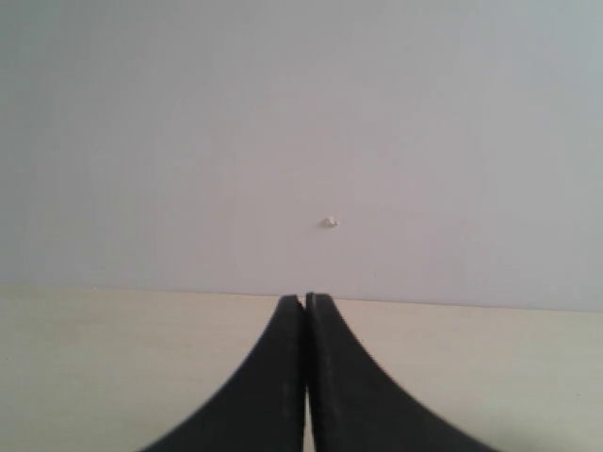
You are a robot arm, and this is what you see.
Give me the depth of the spot at pixel (x=294, y=156).
A) 126.4cm
B) 63.9cm
B) 63.9cm

How far away from the viewer does the spot at pixel (x=362, y=48) sit?
A) 117.5cm
B) 30.4cm
C) 230.9cm
D) 59.8cm
D) 59.8cm

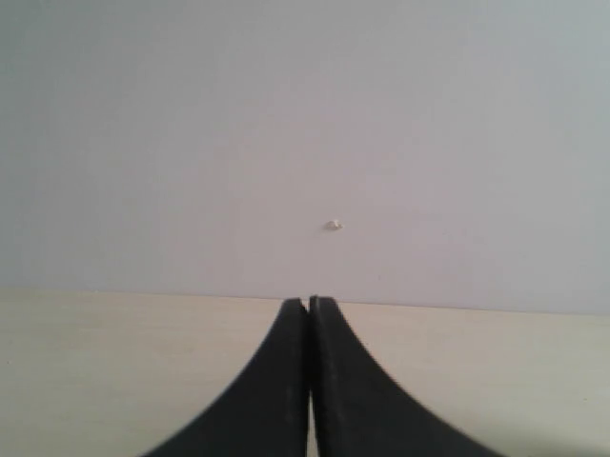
Give me the depth of the spot at pixel (x=458, y=141).
A) 65.4cm
B) 31.6cm
A) 65.4cm

How far away from the viewer does the spot at pixel (x=113, y=26) sit?
A) 56.2cm
B) 268.5cm
C) 94.6cm
D) 159.4cm
A) 56.2cm

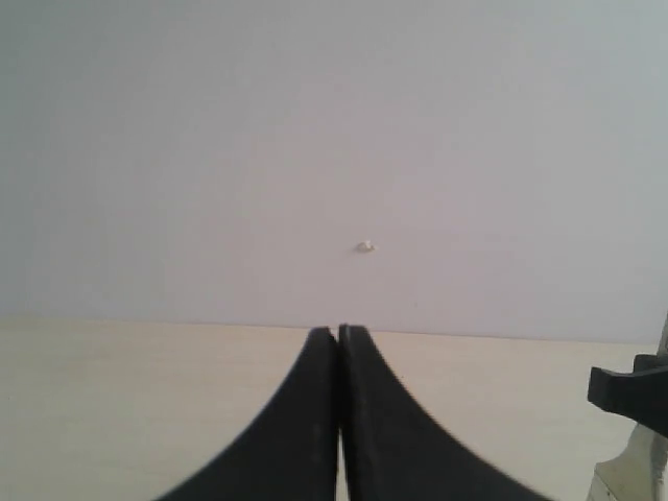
Give me the depth of the spot at pixel (x=353, y=306).
A) 14.8cm
B) 70.9cm
C) 6.8cm
D) 32.4cm
B) 70.9cm

How far away from the viewer does the spot at pixel (x=186, y=172) sit?
A) 32.5cm
B) 17.0cm
C) 62.1cm
C) 62.1cm

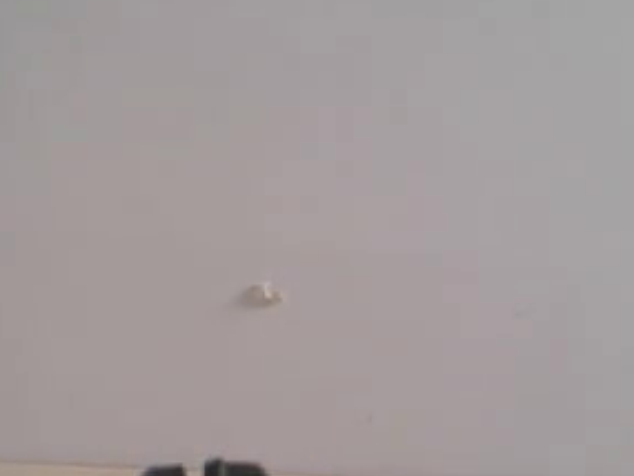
Give me the depth of the spot at pixel (x=401, y=357).
A) 71.5cm
B) 117.1cm
A) 71.5cm

How far away from the viewer does the spot at pixel (x=383, y=50) sit?
A) 64.3cm
B) 34.8cm
A) 64.3cm

